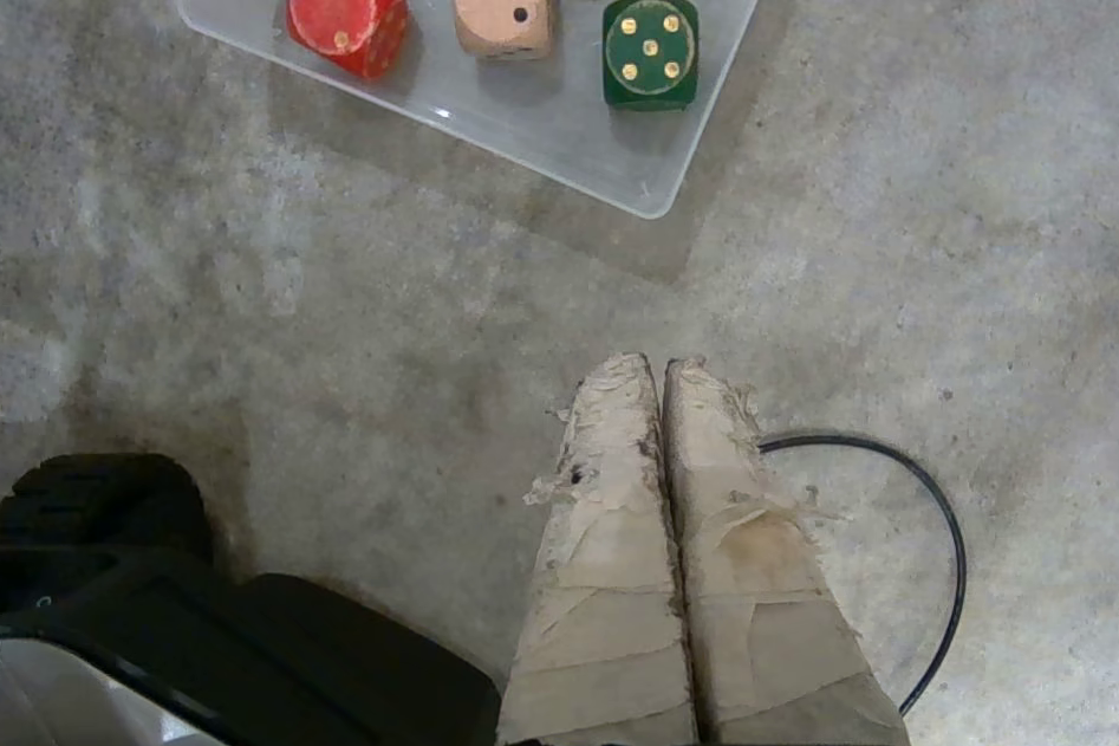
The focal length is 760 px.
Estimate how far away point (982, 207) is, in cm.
44.6
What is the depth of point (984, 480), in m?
0.492
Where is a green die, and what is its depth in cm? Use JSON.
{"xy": [638, 45], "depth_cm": 38.5}
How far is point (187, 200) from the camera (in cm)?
47.0
